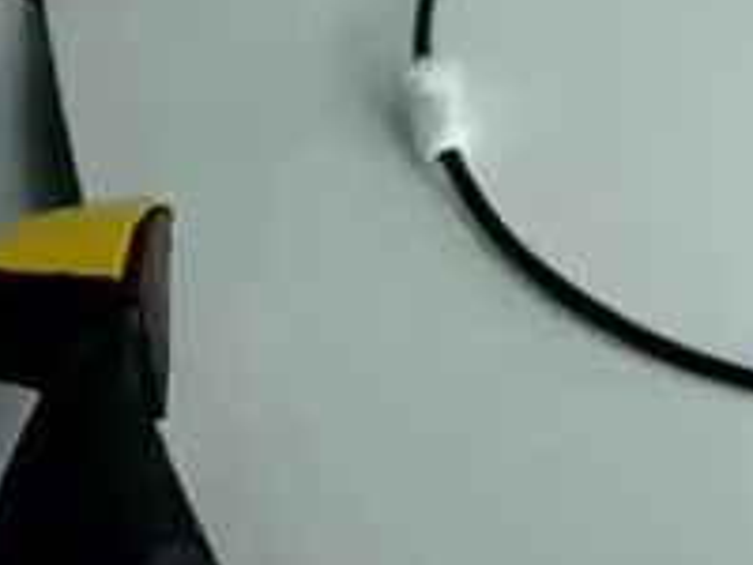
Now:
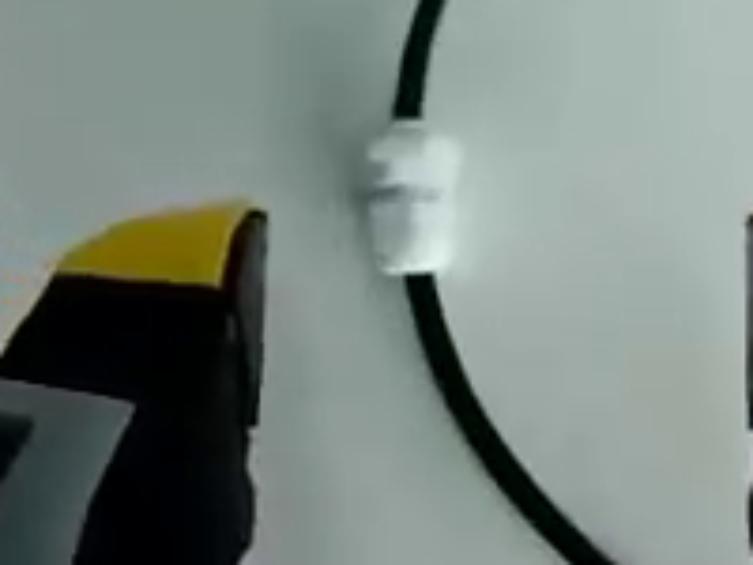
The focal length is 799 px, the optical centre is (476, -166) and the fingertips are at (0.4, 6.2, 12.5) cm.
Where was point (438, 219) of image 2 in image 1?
[454, 113]
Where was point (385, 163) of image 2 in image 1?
[415, 84]
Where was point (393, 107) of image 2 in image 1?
[413, 53]
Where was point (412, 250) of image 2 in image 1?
[440, 137]
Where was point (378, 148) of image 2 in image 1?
[407, 78]
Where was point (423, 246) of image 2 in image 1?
[447, 132]
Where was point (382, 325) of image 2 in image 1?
[430, 195]
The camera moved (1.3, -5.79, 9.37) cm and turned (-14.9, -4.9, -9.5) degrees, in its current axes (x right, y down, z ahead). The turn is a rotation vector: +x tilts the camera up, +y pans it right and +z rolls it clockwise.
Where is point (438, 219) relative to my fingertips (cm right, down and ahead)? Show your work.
Match in image 1: (454, 113)
Lens distortion: large, but it has little effect on this depth
Without the rotation = (454, 113) rotated by (14.9, 4.9, 9.5) degrees = (495, -106)
Shift in y = -106 - 219 = -325 px
Pixels from centre = -106 - (-166) = 60 px
Depth = (focal length · move down - pixels from centre · move ahead) / shift = (799 · (-5.79) - 60 · 9.37) / (-325) = (-4626.21 - 562.2) / (-325) = -5188.41 / (-325) = 16.0 cm
Right of the camera ≈ -0.8 cm
Down from the camera ≈ 8.4 cm
Offset = (right, down, depth) - fingertips = (-0.8, 8.4, 16.0) - (0.4, 6.2, 12.5) = (-1.2, 2.2, 3.5) cm
Between the fingers? no
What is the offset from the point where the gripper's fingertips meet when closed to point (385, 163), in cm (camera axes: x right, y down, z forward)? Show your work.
Match in image 1: (415, 84)
Lens distortion: large, but it has little effect on this depth
Without the rotation = (415, 84) rotated by (14.9, 4.9, 9.5) degrees = (463, -138)
Shift in y = -138 - 163 = -301 px
Pixels from centre = -138 - (-166) = 28 px
Depth = (focal length · move down - pixels from centre · move ahead) / shift = (799 · (-5.79) - 28 · 9.37) / (-301) = (-4626.21 - 262.36) / (-301) = -4888.57 / (-301) = 16.2 cm
Right of the camera ≈ -2.0 cm
Down from the camera ≈ 7.1 cm
Offset = (right, down, depth) - fingertips = (-2.0, 7.1, 16.2) - (0.4, 6.2, 12.5) = (-2.4, 0.9, 3.7) cm
Between the fingers? no
